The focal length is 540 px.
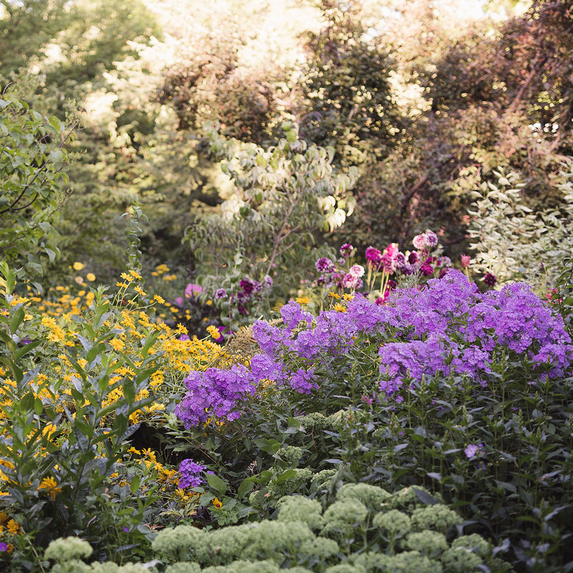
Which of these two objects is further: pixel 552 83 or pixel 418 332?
pixel 552 83

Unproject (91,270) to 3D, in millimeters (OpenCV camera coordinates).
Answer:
(-2858, -228, 7934)

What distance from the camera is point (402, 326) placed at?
2469 millimetres

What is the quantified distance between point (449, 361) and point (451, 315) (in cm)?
49

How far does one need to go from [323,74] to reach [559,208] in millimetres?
3890

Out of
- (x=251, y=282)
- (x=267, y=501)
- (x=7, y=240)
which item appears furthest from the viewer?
(x=251, y=282)

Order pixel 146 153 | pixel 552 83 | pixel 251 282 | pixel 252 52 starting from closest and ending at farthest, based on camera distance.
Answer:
pixel 251 282
pixel 552 83
pixel 252 52
pixel 146 153

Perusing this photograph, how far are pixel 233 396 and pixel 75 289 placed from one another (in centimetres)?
566

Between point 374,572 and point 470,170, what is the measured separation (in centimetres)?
657

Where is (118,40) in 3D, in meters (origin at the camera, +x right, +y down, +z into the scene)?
(-4.71, -6.91, 15.22)

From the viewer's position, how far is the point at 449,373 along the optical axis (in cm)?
187

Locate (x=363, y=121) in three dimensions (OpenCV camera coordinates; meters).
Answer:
(1.21, -2.60, 8.53)

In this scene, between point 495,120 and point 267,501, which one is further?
point 495,120

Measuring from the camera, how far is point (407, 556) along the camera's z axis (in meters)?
1.35

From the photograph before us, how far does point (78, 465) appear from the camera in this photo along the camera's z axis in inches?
73.2

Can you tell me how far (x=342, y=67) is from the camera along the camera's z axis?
8.08 meters

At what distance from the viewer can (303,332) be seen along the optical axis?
2449 mm

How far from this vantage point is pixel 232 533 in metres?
1.51

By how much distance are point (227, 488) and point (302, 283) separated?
150 inches

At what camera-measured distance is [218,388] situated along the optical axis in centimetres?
232

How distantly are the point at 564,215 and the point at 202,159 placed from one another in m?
7.09

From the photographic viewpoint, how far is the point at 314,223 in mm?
5438

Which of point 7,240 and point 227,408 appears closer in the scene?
point 227,408
